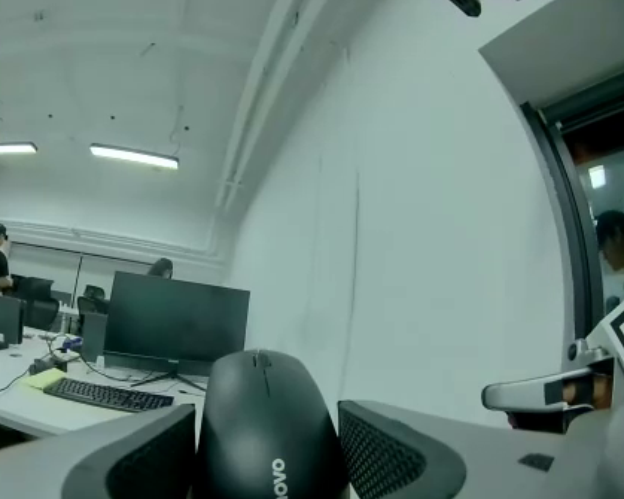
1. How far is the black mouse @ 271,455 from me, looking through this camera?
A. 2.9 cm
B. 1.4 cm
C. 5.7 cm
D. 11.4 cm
C
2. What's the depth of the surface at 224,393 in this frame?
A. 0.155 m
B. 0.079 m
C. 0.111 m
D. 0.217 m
B
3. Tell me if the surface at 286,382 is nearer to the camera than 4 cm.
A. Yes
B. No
B
